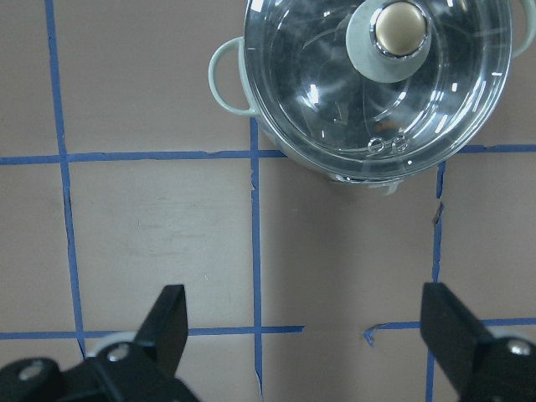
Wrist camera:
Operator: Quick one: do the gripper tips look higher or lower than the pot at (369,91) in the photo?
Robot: lower
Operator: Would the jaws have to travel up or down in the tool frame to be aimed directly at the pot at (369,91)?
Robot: up
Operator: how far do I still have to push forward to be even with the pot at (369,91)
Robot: 29.0 cm
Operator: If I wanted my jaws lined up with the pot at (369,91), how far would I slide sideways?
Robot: right by 8.4 cm
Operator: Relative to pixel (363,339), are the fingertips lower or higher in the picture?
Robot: higher
